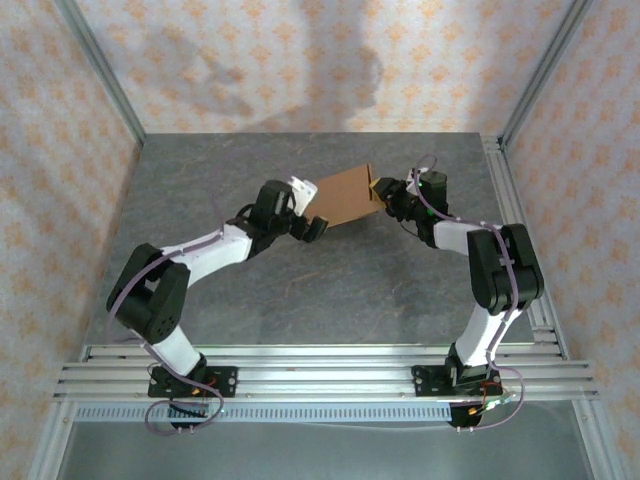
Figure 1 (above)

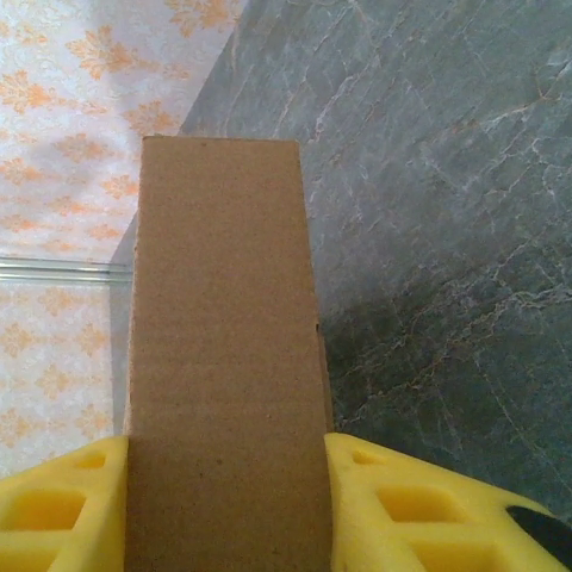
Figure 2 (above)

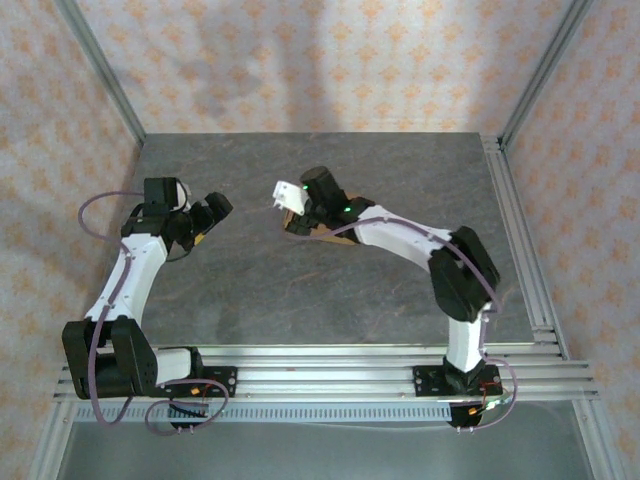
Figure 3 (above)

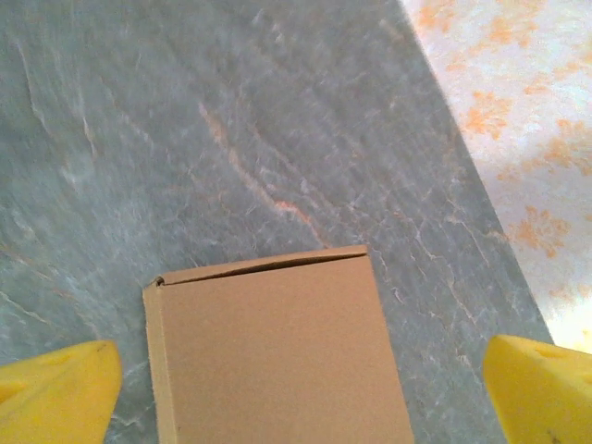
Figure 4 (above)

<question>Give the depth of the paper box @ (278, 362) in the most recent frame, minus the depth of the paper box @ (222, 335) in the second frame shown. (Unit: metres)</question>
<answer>0.091</answer>
